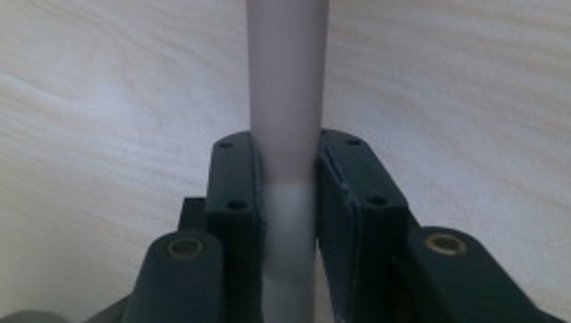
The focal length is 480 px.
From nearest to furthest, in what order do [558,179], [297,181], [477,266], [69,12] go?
1. [477,266]
2. [297,181]
3. [558,179]
4. [69,12]

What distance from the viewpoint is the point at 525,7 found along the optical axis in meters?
0.148

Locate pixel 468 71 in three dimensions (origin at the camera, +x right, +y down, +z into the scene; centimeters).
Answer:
(5.4, -2.7, 14.5)

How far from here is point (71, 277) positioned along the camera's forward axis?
0.140 meters

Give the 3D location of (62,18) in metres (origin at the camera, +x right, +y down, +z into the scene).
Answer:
(-0.081, -0.052, 0.164)

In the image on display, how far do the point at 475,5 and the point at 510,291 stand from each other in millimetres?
112

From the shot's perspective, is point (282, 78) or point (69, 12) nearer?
point (282, 78)

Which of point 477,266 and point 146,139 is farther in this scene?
point 146,139

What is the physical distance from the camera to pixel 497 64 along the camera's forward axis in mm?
145

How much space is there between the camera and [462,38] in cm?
14.8

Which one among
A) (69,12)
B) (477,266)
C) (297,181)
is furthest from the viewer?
(69,12)

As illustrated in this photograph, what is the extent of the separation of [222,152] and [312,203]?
20 millimetres

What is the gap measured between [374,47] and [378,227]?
0.087 meters

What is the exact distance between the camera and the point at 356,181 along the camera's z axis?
0.083 m

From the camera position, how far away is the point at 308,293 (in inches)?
3.79

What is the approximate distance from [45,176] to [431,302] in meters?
0.129

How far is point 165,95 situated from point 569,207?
4.73 inches

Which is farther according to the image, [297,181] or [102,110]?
[102,110]

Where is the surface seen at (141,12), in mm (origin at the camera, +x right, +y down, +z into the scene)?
(-50, -52, 161)

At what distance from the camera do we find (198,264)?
0.066m

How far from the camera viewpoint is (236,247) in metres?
0.077

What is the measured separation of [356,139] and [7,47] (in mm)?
137

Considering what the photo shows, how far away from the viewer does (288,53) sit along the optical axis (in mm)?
81
